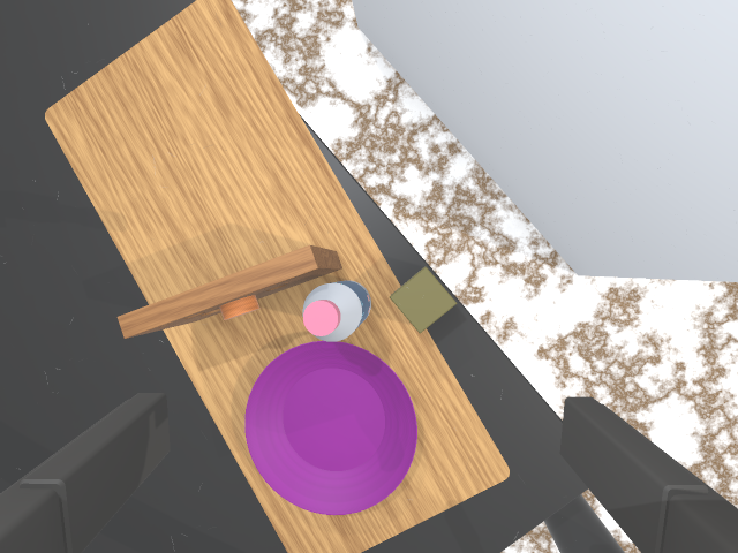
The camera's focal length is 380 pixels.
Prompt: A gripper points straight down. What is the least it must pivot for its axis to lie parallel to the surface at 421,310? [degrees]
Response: 90°.

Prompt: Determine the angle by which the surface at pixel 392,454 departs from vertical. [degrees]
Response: 58°.

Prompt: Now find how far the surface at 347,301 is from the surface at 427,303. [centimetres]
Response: 9.4 centimetres.

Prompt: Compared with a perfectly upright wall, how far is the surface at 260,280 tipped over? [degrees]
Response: 89°.

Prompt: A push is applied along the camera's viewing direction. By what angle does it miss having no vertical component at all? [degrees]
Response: 83°.

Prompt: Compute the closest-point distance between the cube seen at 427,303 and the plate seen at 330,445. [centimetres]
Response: 5.3 centimetres.

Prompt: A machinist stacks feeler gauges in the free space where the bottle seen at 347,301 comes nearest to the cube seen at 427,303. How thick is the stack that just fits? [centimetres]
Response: 2.5 centimetres.

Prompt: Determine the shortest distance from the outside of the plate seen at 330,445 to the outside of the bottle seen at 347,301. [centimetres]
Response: 1.3 centimetres.

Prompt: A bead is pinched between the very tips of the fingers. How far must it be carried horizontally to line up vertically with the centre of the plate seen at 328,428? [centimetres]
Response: 16.2 centimetres.

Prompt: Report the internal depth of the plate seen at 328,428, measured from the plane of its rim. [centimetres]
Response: 2.5 centimetres.

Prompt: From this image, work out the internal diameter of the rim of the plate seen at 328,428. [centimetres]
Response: 19.8 centimetres.

